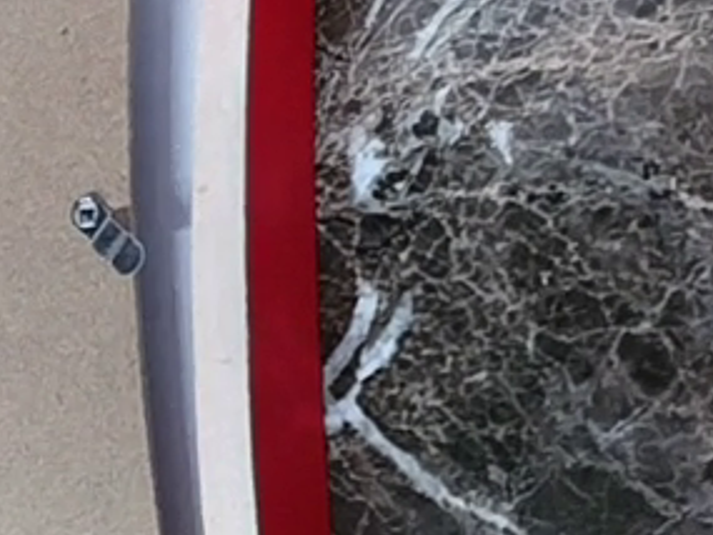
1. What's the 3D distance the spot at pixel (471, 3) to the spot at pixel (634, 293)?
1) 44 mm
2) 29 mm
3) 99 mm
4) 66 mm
4) 66 mm
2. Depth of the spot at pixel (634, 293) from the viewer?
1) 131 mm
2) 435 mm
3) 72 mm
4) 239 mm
1) 131 mm
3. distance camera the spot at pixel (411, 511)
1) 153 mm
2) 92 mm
1) 153 mm
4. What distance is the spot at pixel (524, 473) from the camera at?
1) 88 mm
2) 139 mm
2) 139 mm
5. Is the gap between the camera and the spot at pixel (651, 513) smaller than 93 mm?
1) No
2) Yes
1) No
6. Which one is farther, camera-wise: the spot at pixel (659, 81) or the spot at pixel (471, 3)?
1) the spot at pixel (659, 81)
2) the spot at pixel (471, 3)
2) the spot at pixel (471, 3)
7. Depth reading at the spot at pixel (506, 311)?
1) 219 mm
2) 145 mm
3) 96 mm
2) 145 mm
